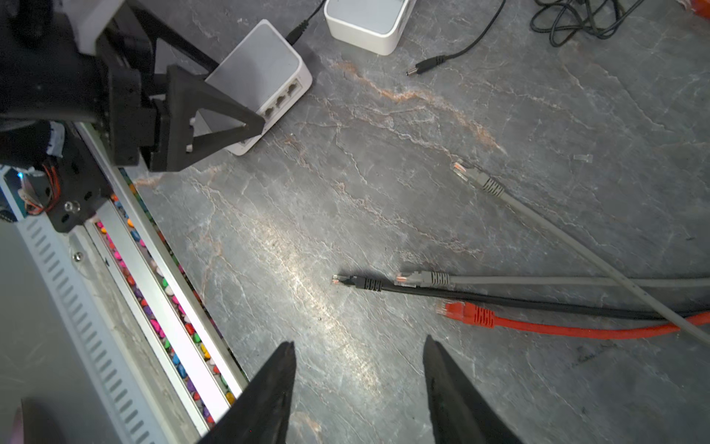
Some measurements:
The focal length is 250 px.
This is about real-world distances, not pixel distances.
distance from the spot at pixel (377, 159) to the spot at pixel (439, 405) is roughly 18 cm
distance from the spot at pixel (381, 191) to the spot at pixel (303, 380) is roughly 17 cm
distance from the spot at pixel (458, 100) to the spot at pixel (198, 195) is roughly 27 cm
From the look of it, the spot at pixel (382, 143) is 23 cm from the camera.
